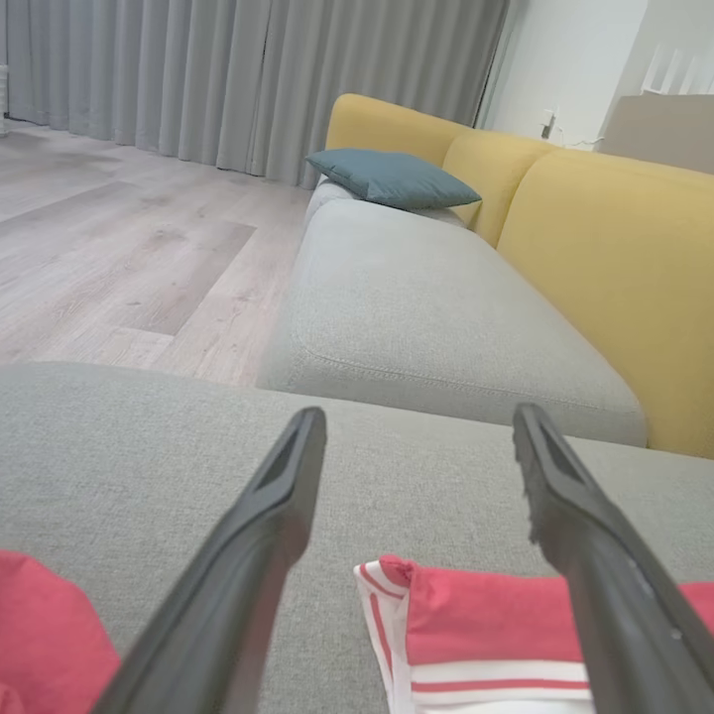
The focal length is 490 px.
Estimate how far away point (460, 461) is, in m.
0.402
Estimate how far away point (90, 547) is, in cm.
25.0
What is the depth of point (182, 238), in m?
1.840
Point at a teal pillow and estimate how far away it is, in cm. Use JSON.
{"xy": [392, 179], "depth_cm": 159.0}
